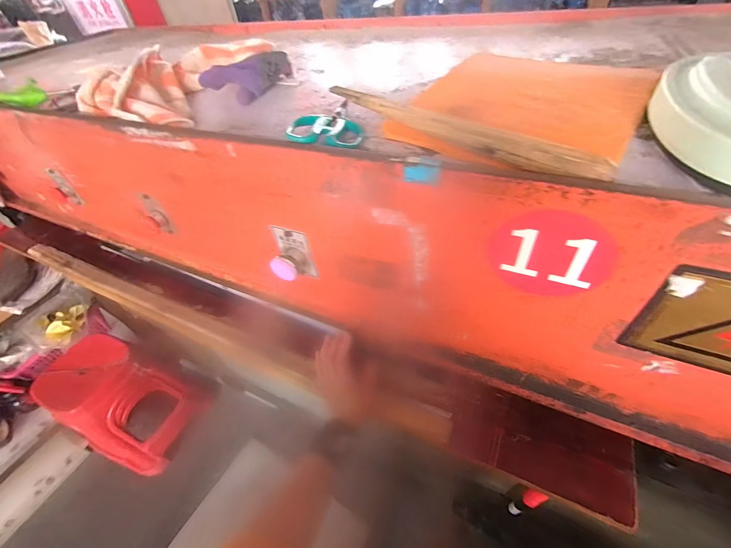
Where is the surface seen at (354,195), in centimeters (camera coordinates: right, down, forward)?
(-1.1, -8.2, 33.0)

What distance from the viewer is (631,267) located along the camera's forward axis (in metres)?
0.254

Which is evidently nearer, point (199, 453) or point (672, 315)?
point (672, 315)

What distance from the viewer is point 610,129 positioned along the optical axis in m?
0.307

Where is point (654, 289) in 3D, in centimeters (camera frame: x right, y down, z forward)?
(23.4, 1.2, 25.9)

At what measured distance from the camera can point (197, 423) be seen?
1.391 meters

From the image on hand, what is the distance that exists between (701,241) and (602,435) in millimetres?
350

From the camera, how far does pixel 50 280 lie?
1125 millimetres

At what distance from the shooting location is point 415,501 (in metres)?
1.113

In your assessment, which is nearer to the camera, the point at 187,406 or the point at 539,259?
the point at 539,259

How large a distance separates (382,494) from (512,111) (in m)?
1.288

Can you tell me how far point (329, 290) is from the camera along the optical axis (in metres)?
0.543

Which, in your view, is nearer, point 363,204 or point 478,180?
point 478,180

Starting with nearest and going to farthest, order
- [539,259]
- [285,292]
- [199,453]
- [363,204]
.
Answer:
[539,259]
[363,204]
[285,292]
[199,453]

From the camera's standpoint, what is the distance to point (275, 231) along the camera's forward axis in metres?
0.443

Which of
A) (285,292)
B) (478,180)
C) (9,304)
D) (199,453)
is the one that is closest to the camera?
(478,180)

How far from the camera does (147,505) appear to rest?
1271mm

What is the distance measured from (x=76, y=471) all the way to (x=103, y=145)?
1.552 metres

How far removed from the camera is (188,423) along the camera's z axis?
54.39 inches

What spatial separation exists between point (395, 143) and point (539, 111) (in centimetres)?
15.9

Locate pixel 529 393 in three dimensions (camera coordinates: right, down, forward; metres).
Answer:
(0.213, 0.155, 0.413)

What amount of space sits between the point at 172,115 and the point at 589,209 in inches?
20.57

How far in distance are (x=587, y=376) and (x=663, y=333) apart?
0.352 ft
